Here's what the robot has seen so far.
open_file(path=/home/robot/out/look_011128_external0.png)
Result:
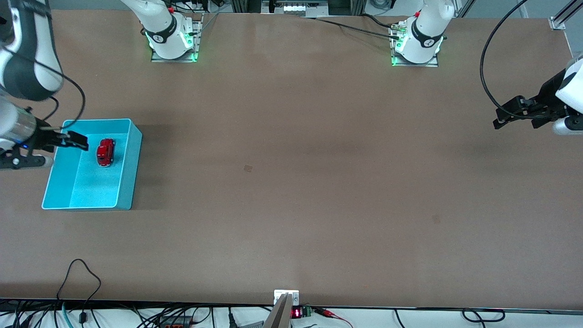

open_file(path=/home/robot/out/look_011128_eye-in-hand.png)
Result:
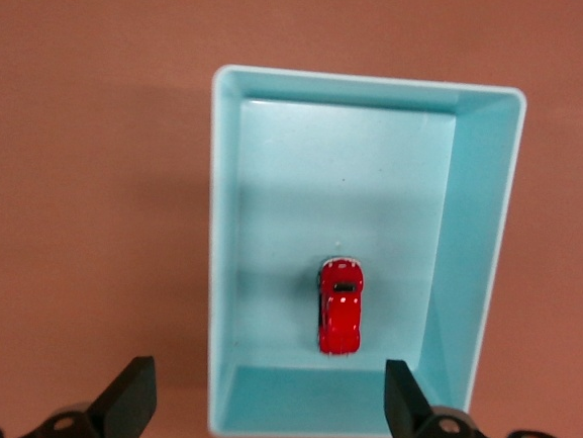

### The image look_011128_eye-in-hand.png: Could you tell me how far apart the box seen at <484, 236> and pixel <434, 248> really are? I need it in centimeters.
about 8.5 centimeters

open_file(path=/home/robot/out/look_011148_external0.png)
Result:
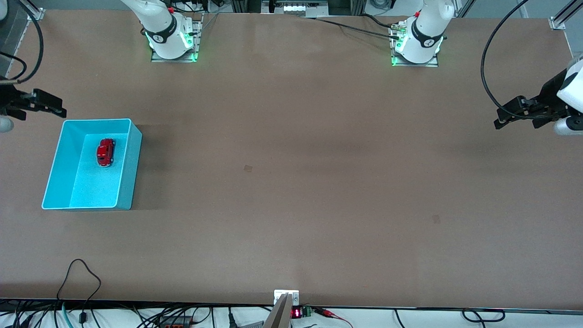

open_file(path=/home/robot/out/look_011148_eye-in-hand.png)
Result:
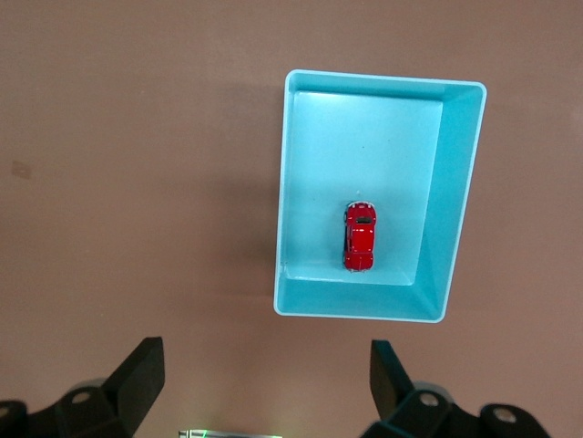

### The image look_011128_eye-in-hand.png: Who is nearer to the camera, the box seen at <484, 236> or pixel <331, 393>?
the box seen at <484, 236>

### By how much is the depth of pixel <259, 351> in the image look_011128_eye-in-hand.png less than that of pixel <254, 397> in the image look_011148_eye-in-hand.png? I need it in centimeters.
20.2 centimeters

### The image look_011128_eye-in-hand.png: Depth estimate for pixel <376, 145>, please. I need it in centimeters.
about 40.3 centimeters

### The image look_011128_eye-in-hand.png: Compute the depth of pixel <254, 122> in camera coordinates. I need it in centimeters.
about 39.5 centimeters

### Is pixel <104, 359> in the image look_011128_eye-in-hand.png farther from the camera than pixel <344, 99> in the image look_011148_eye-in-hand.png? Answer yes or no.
no

